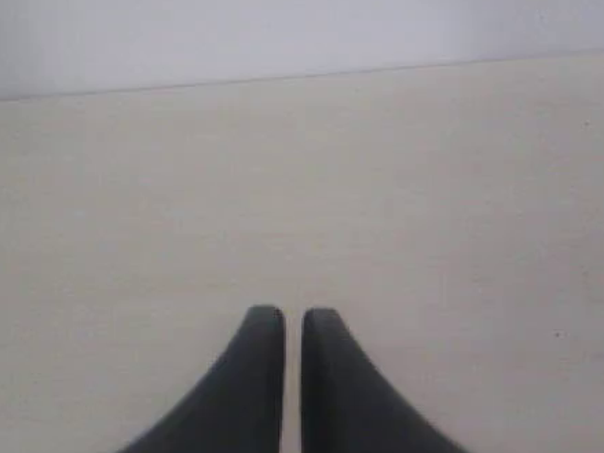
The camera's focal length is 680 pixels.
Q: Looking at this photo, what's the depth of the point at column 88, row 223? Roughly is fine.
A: 46 cm
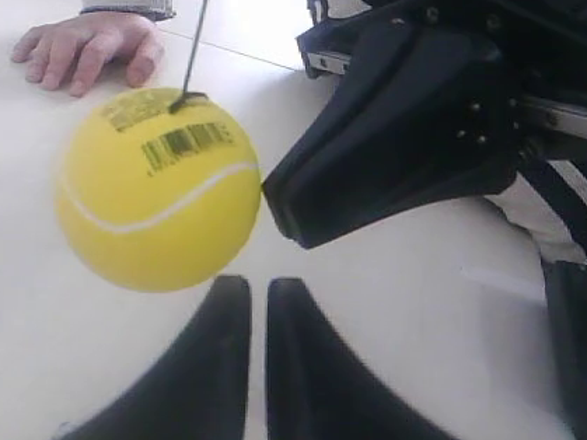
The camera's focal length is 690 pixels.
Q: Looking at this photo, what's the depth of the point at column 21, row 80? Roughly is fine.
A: 57 cm
